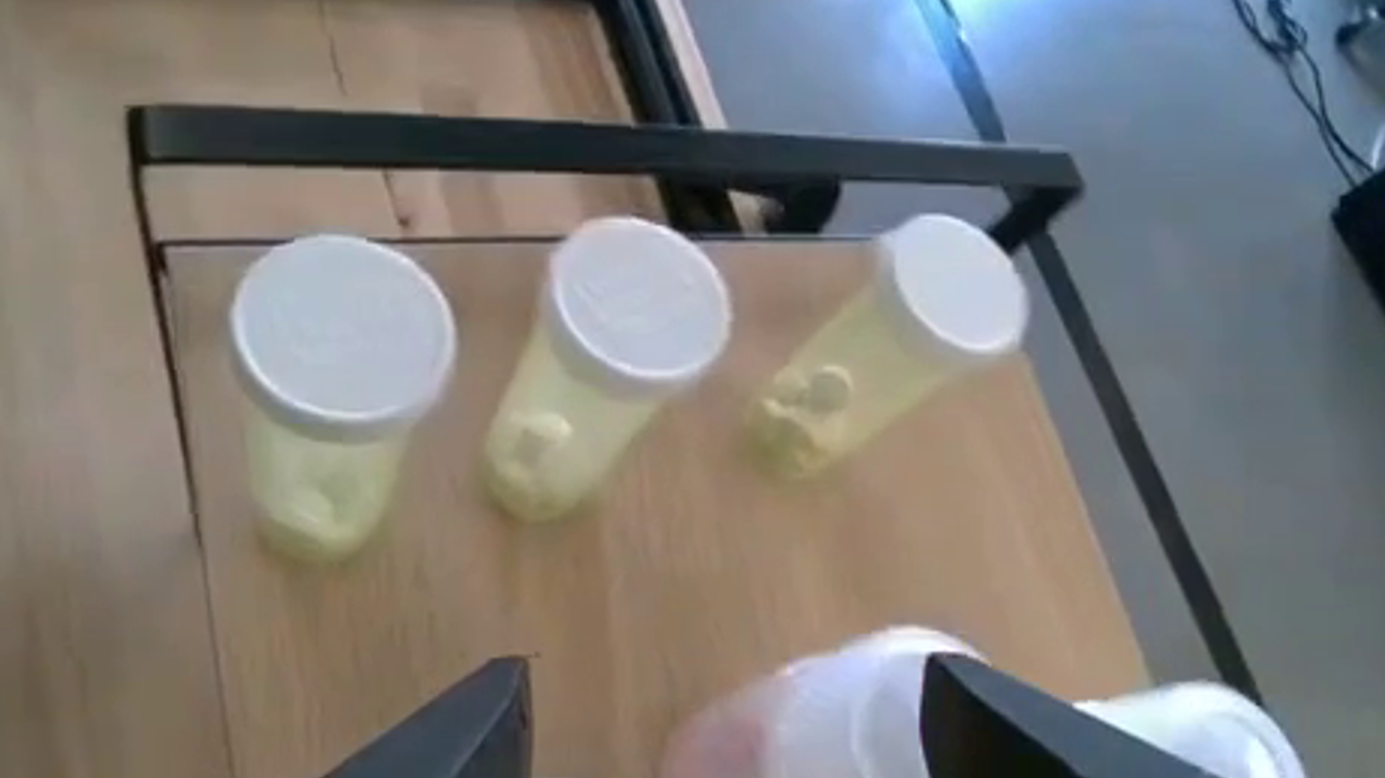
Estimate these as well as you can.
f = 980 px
Find the true width of the yellow-green medicine bottle at column 340, row 313.
24 mm

Where along the depth axis is the yellow-green medicine bottle at column 340, row 313, counting from the camera?
122 mm

